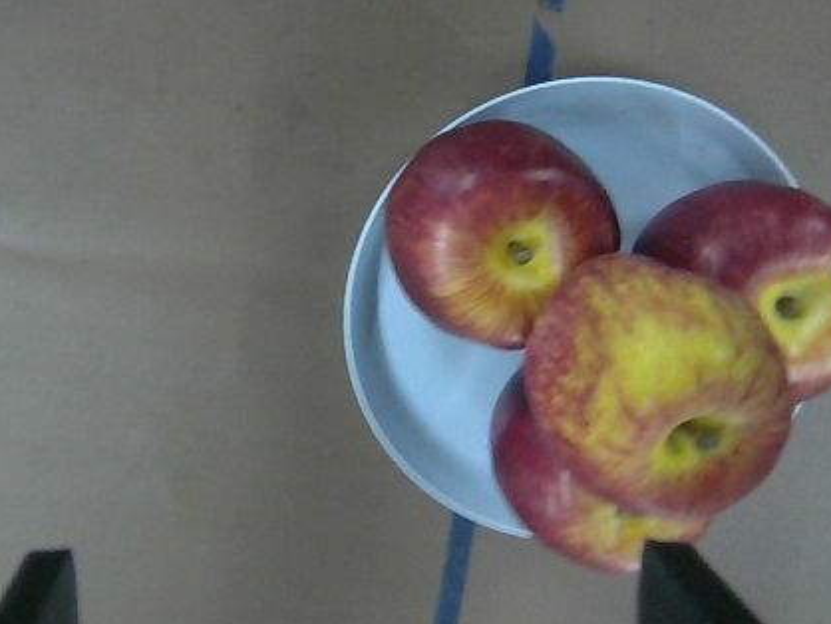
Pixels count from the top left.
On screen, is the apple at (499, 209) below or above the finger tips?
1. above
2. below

1. above

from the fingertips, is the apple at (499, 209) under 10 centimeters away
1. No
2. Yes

1. No

